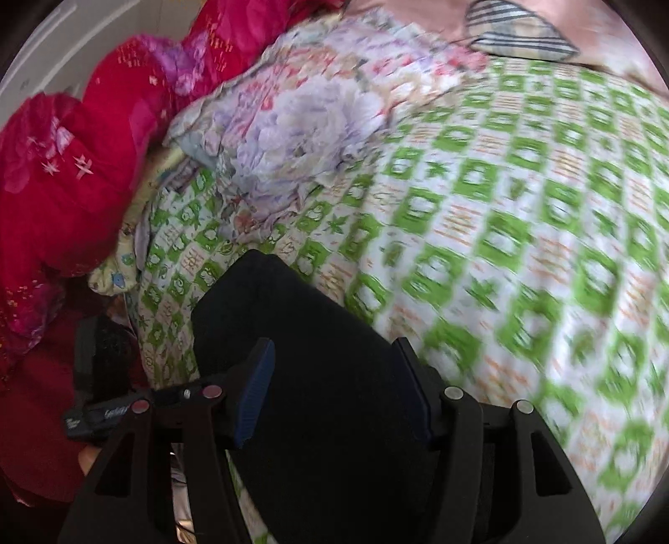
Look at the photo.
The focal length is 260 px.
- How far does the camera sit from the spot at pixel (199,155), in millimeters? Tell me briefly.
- Roughly 319 mm from the viewpoint.
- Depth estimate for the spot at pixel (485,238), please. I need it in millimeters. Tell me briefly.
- The camera is 165 mm from the spot at pixel (485,238).
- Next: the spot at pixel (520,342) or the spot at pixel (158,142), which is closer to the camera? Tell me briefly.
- The spot at pixel (520,342), I think.
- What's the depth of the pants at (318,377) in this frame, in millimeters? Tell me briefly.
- About 158 mm.
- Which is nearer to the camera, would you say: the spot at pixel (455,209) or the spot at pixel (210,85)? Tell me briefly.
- The spot at pixel (455,209) sits closer.
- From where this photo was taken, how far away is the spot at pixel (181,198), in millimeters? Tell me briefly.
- Its depth is about 360 mm.
